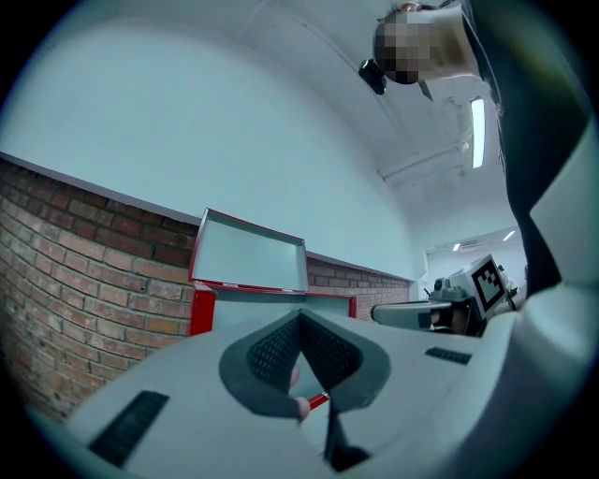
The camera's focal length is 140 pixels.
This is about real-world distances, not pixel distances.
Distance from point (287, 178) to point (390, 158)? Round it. 7 ft
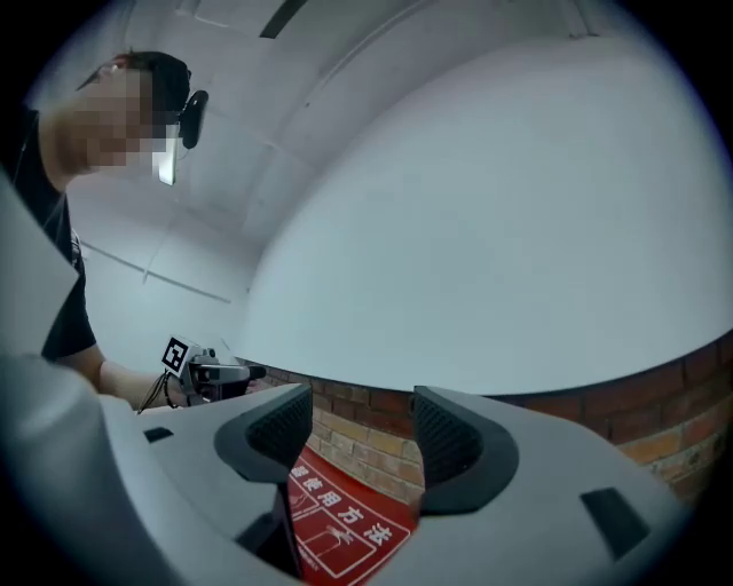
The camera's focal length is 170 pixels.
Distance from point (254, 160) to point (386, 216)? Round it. 6 ft
